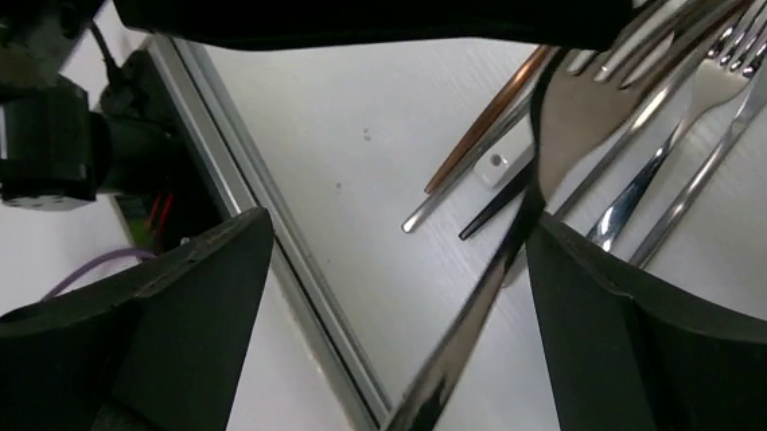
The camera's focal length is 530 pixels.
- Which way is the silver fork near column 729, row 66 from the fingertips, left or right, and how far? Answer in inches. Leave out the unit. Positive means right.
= 6.2
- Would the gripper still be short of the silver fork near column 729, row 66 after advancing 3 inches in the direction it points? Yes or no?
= yes
